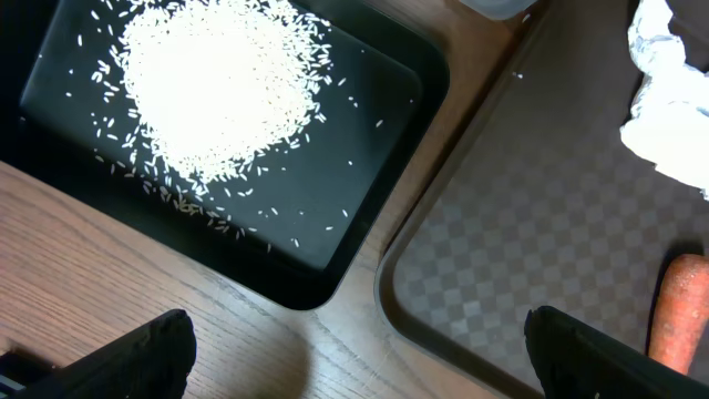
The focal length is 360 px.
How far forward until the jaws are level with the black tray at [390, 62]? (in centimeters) The black tray at [390, 62]: 19.3 centimeters.
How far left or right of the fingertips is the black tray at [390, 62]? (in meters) 0.023 meters to the right or so.
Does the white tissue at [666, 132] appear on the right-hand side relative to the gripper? Yep
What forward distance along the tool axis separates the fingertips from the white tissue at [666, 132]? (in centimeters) 16.8 centimeters along the approach axis.
